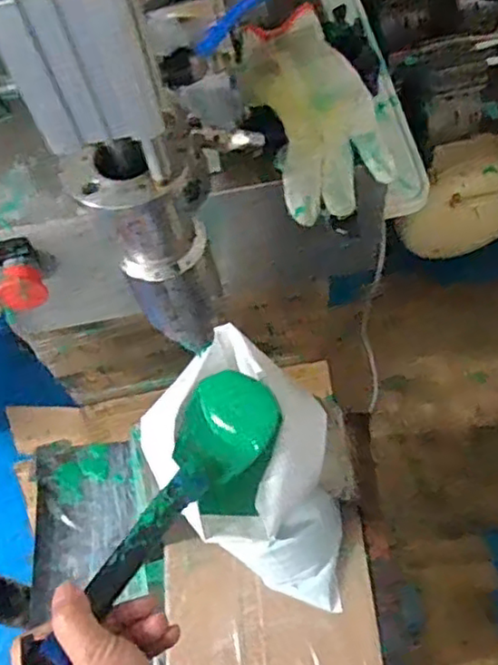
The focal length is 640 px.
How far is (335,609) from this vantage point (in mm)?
682

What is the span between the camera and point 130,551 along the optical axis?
0.422m

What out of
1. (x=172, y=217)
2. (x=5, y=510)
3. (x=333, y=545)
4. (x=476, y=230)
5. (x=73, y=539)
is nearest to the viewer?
(x=172, y=217)

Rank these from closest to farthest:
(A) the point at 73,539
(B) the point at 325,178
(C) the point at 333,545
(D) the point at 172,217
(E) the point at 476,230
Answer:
(D) the point at 172,217 → (B) the point at 325,178 → (C) the point at 333,545 → (A) the point at 73,539 → (E) the point at 476,230

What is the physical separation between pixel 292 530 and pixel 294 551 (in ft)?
0.087

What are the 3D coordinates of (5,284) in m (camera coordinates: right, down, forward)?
(-0.185, -0.036, 0.494)

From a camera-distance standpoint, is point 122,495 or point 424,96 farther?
point 424,96

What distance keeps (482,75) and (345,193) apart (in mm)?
796

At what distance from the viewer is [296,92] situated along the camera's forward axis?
0.460m

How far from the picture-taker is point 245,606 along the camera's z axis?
0.695 metres

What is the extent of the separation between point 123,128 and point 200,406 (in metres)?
0.341

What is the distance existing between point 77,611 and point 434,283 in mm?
1163

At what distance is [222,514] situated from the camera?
54.9cm

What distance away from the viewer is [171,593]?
706 millimetres

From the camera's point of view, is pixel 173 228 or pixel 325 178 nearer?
pixel 173 228

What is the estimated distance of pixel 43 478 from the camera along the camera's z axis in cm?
78.1

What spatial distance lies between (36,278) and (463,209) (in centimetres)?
102.6

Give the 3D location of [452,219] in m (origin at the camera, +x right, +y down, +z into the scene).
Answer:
(0.422, -0.235, 1.323)

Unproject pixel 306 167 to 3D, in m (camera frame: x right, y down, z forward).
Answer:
(0.042, -0.121, 0.471)

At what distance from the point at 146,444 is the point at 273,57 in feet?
1.105

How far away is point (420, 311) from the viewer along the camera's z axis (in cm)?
140.5

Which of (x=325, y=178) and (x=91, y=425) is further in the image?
(x=91, y=425)

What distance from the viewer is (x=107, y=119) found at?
0.215m
